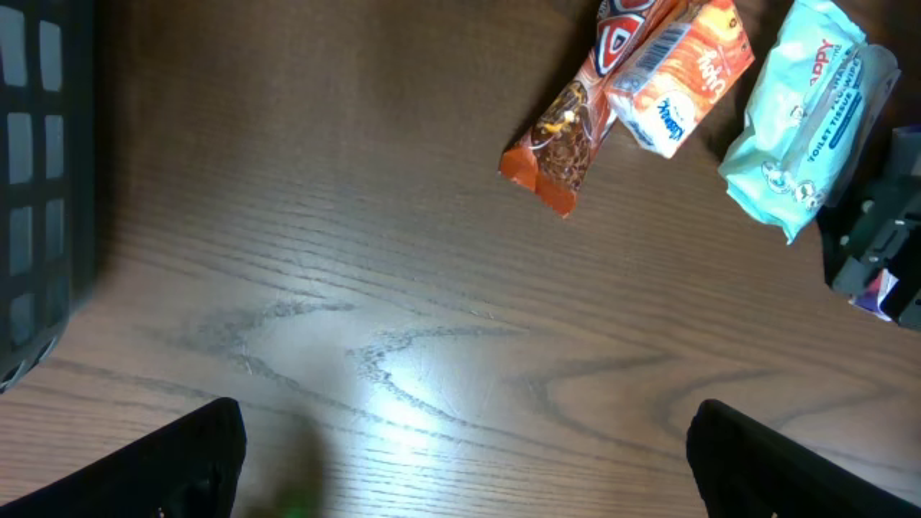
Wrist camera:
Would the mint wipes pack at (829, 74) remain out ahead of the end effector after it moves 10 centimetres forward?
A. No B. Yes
B

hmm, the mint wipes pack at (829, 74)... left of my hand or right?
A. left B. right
B

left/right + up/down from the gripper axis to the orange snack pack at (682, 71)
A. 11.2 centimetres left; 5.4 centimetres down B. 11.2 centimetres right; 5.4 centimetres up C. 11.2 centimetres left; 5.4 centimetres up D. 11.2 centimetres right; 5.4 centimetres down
B

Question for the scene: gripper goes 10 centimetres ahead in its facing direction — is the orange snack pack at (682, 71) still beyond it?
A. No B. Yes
B

